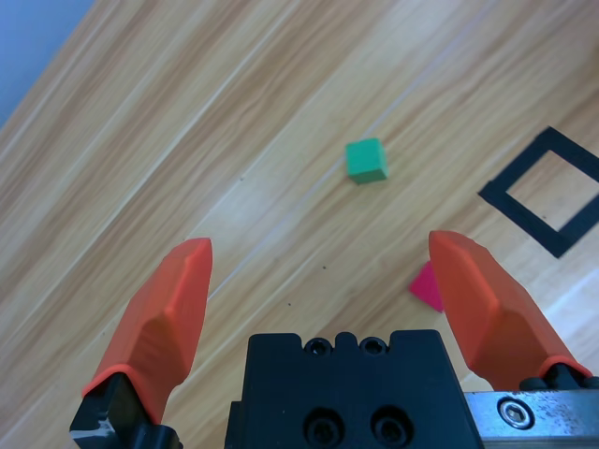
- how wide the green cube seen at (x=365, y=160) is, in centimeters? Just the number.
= 4.7
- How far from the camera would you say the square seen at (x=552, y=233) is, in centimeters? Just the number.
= 37.6
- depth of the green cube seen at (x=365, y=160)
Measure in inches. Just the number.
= 17.0
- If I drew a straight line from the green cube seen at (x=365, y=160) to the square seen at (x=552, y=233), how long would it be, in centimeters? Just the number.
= 21.0
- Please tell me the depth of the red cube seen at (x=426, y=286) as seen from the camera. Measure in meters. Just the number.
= 0.379
